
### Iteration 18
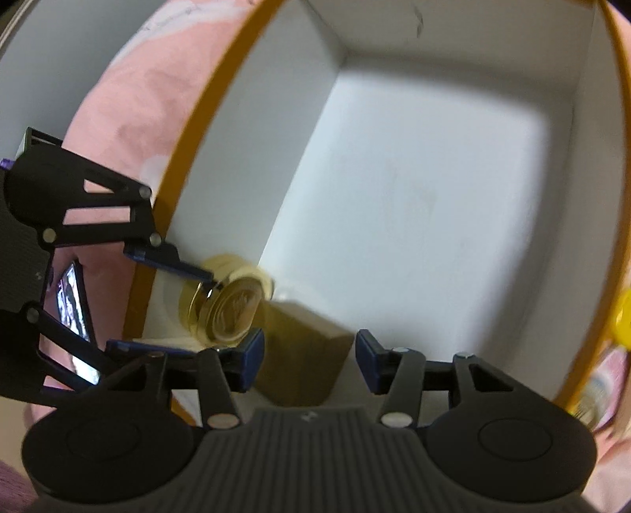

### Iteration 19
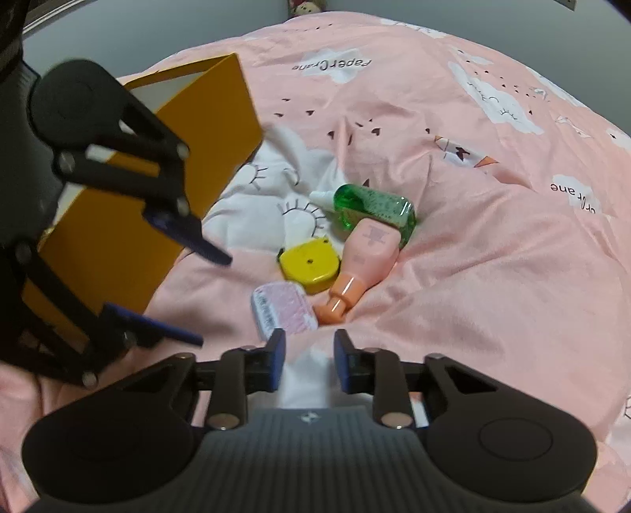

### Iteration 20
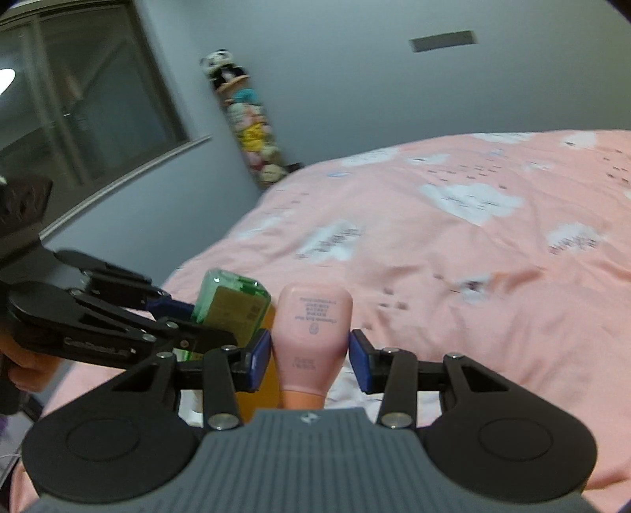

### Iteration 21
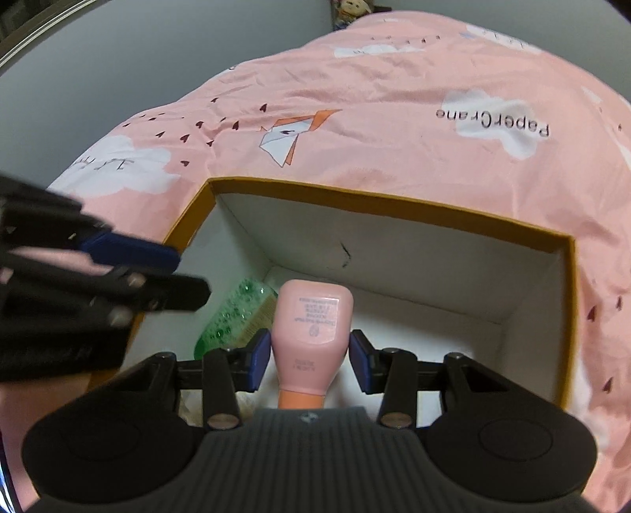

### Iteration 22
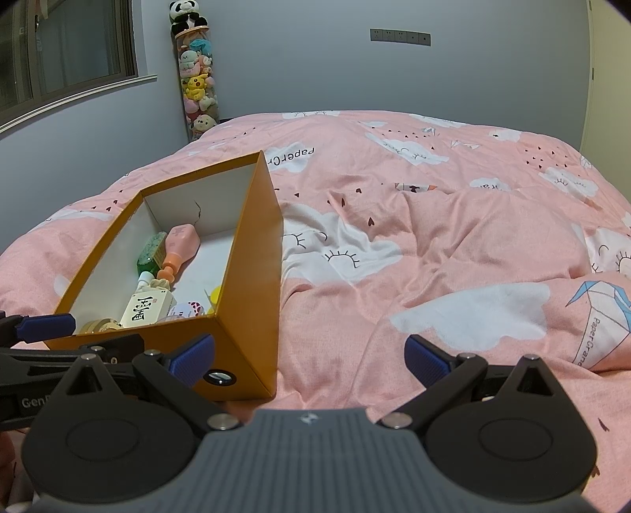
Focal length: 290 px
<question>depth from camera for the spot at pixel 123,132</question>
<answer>132.8 cm</answer>
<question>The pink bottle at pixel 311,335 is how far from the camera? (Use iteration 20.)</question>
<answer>13.6 cm</answer>
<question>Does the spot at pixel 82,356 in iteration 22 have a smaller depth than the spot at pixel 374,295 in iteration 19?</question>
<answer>yes</answer>
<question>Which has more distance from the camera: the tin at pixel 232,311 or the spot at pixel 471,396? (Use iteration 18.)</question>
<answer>the tin at pixel 232,311</answer>
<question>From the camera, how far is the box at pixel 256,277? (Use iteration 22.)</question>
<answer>25.7 cm</answer>
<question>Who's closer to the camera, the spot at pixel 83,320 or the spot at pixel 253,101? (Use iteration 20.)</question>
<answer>the spot at pixel 83,320</answer>
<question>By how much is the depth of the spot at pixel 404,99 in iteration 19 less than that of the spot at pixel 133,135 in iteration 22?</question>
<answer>102.3 cm</answer>
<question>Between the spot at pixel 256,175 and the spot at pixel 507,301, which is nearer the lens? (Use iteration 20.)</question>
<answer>the spot at pixel 507,301</answer>
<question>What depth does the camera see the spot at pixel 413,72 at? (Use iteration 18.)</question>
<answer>19.8 cm</answer>
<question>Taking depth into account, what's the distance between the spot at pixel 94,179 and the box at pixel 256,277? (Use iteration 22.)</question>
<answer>149.6 cm</answer>
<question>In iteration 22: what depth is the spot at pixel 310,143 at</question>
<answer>68.3 cm</answer>
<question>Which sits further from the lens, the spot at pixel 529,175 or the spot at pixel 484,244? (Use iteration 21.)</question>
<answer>the spot at pixel 529,175</answer>
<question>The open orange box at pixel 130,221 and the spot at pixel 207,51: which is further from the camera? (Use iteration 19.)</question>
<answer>the spot at pixel 207,51</answer>
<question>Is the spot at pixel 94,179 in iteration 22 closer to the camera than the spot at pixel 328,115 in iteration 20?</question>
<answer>yes</answer>
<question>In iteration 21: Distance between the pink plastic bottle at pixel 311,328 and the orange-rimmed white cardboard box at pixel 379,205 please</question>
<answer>6.7 cm</answer>
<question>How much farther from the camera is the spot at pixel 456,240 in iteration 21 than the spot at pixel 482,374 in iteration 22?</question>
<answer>6.0 cm</answer>
